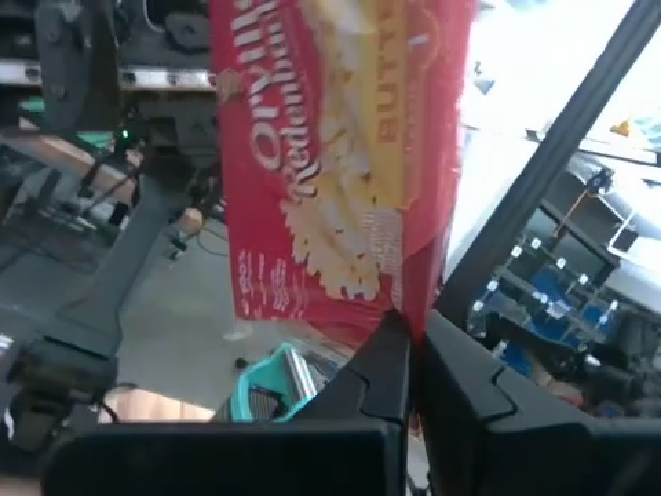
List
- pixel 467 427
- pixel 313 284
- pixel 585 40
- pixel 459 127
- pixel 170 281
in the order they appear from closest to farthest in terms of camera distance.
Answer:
pixel 467 427, pixel 459 127, pixel 313 284, pixel 170 281, pixel 585 40

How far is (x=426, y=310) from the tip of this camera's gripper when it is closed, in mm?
11

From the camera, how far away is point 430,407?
0.275 ft

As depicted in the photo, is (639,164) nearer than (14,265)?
No

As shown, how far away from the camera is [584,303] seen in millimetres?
3806

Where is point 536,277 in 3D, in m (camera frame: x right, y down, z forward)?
(1.838, 0.264, 3.811)

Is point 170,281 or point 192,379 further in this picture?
point 170,281

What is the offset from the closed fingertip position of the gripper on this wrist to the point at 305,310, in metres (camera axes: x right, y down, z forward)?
(-0.027, -0.003, 0.013)

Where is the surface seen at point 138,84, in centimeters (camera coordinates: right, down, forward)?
(-9.5, -8.1, 23.1)

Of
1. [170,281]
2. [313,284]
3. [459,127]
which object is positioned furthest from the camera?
[170,281]

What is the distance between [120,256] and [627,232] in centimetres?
442.2

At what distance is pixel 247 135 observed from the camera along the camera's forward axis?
0.12m

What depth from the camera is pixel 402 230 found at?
0.319 ft

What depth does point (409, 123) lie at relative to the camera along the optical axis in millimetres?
92

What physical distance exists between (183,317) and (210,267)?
34.72 inches

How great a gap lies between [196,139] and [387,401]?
0.23m

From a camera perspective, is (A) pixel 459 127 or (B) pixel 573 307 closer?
(A) pixel 459 127

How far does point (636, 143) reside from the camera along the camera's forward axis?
3.16 meters

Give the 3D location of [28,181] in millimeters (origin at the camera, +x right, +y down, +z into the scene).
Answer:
(-1298, -288, 2049)

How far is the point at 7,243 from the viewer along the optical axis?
2.07m

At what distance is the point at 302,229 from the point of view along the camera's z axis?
4.60 inches

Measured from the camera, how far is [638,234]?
12.415 feet

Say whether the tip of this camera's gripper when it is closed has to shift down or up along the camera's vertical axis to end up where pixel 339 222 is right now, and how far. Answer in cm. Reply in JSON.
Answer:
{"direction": "up", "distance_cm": 2.6}

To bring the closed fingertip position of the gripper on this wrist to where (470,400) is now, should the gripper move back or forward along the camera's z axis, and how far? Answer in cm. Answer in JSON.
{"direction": "back", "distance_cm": 4.6}

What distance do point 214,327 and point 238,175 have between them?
2566mm

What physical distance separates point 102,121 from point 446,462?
0.22 m

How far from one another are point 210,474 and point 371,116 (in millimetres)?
80
